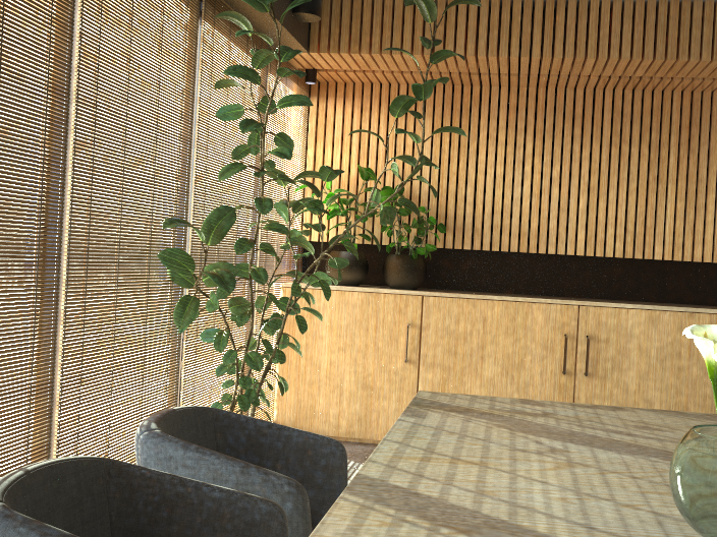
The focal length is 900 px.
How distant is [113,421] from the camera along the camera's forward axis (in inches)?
175

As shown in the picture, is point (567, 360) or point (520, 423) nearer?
point (520, 423)

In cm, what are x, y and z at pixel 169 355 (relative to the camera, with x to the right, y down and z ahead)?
(-107, 49, 511)

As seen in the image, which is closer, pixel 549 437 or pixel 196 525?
pixel 196 525

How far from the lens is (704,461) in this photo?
1902mm

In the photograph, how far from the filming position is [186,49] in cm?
510

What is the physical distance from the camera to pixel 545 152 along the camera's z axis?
25.3 ft

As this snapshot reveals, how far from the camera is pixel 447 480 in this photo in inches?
94.8

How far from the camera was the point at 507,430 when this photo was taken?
10.5 feet

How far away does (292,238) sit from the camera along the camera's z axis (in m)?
5.98

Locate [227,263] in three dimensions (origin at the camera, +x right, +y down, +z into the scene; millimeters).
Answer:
(-708, -25, 4898)

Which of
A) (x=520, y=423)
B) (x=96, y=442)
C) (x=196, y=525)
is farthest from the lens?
(x=96, y=442)

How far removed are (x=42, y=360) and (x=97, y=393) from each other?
0.56 m

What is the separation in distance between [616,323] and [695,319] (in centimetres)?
59

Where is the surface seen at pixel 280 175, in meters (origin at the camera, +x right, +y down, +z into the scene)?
(-0.45, -0.54, 5.22)

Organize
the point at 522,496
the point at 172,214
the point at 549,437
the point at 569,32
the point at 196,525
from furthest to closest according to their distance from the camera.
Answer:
the point at 569,32, the point at 172,214, the point at 549,437, the point at 196,525, the point at 522,496

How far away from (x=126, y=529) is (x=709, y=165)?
636cm

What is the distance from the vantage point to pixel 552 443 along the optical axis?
9.81 feet

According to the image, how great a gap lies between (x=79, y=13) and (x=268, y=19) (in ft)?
7.59

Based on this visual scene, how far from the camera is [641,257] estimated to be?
7.59 m

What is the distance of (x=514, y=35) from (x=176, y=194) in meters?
2.90

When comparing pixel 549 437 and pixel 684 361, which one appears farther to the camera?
pixel 684 361

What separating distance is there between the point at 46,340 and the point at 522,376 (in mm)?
4328
